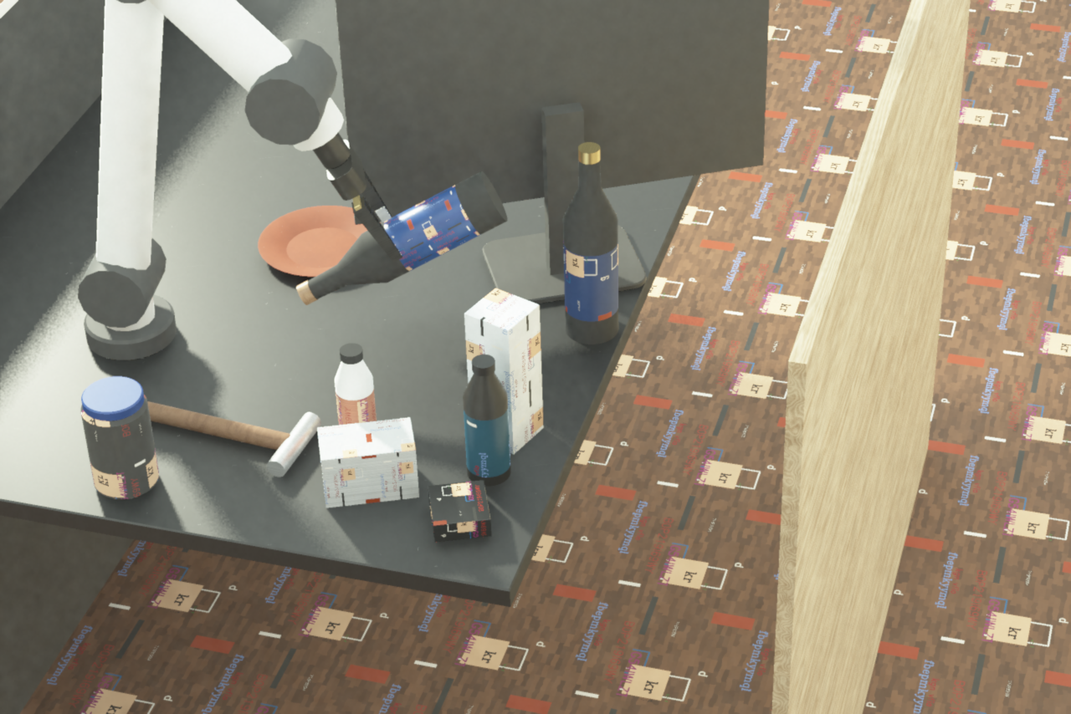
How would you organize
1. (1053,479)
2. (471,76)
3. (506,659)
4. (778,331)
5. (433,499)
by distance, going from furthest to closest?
(778,331)
(1053,479)
(506,659)
(471,76)
(433,499)

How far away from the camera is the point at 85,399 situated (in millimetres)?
2930

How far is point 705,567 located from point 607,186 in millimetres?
1060

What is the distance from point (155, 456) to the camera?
2997mm

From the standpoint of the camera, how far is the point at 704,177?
5228 mm

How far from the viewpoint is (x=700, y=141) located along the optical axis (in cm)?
332.3

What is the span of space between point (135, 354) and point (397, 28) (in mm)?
594

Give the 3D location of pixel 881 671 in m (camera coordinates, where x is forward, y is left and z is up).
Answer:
(3.930, -0.593, -0.540)

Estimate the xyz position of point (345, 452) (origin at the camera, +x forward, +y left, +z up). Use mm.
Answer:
(2932, 243, -123)

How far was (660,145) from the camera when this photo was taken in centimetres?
331.0

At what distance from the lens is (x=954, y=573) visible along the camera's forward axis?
412.5 centimetres

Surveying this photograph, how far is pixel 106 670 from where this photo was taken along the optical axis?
13.071 ft

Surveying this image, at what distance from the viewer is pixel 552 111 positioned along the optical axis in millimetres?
3217

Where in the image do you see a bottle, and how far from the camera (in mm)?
(486, 424), 2934 mm

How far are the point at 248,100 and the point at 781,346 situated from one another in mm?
2003

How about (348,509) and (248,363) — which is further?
(248,363)

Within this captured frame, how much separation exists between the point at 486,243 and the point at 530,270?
0.101 m

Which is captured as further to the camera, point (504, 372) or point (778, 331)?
point (778, 331)
